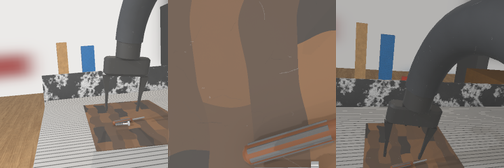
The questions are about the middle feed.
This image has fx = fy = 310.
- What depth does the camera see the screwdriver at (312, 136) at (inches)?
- 7.7 in
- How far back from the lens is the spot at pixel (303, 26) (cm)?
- 20.0 cm
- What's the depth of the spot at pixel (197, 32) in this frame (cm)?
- 21.7 cm
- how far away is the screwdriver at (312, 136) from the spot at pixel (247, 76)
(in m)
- 0.059 m
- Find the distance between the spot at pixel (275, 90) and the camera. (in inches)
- 8.3 in
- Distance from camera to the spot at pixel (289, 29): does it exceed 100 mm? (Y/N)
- Y
